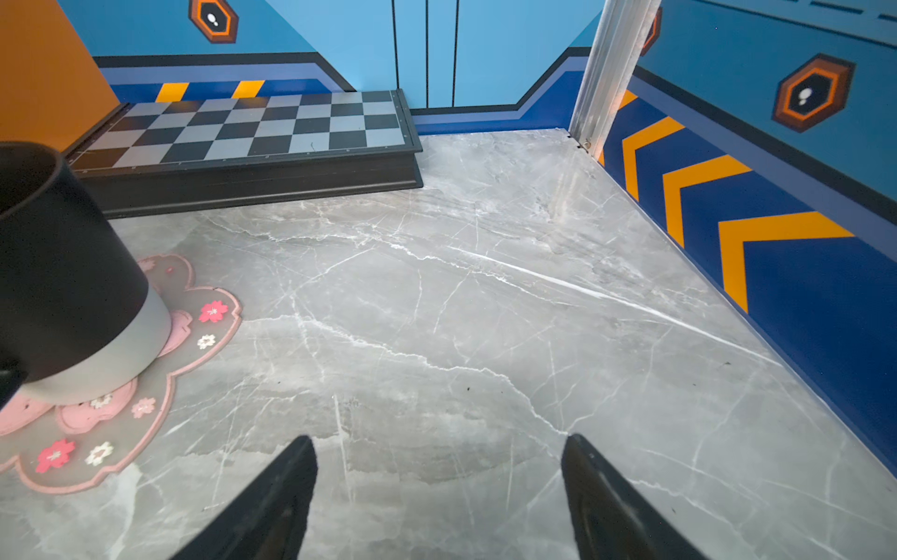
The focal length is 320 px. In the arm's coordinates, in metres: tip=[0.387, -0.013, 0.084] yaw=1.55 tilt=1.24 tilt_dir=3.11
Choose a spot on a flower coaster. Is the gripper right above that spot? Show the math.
Flower coaster: at (145, 416)
Spot straight below the gripper: (432, 505)
Error right in the image ≈ -0.155 m
Error up in the image ≈ 0.038 m
Image right, in the arm's axes = (cos(yaw), sin(yaw)) = (cos(1.55), sin(1.55)) = (0.021, 1.000)
Image up, in the arm's axes = (-sin(yaw), cos(yaw)) = (-1.000, 0.021)
Move = error right × image right + error up × image up = -0.155 × (0.021, 1.000) + 0.038 × (-1.000, 0.021) = (-0.041, -0.154) m
Goal = tip + move = (0.387, -0.013) + (-0.041, -0.154) = (0.346, -0.167) m
Distance to move = √((-0.041)² + (-0.154)²) = 0.159 m
Lined up (within 0.02 m)? 0.159 ≥ 0.02, so no
